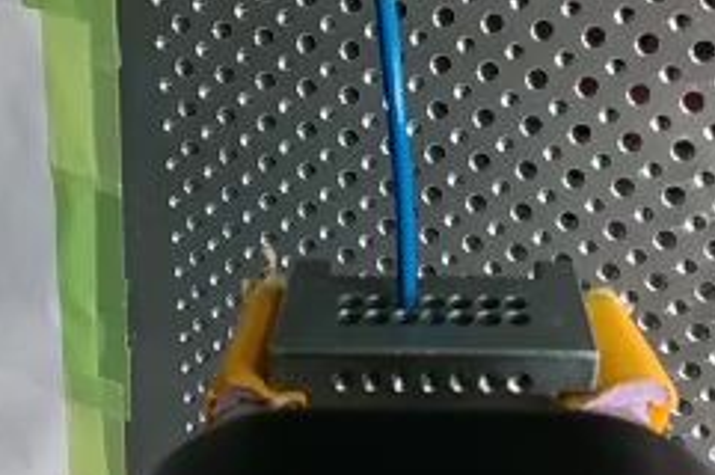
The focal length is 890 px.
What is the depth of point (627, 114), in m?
0.351
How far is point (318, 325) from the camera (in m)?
0.114
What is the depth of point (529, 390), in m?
0.112
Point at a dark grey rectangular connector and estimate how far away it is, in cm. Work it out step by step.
Pixel: (491, 345)
Edge pixels: (274, 333), (591, 333)
Size in the image = 591 - 274 = 317 px
Actual size ~ 4.0 cm
Distance = focal length * actual size / size in the image = 890 * 4.0 / 317 = 11.2 cm
